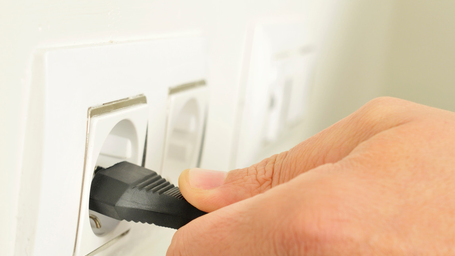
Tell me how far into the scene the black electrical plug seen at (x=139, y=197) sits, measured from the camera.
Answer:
approximately 18.4 cm
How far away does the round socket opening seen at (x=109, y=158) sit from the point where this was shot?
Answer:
approximately 20.0 cm
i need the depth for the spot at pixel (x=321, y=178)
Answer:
approximately 15.1 cm
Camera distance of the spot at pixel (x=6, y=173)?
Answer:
approximately 14.9 cm
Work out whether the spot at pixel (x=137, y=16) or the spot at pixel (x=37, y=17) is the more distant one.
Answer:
the spot at pixel (x=137, y=16)
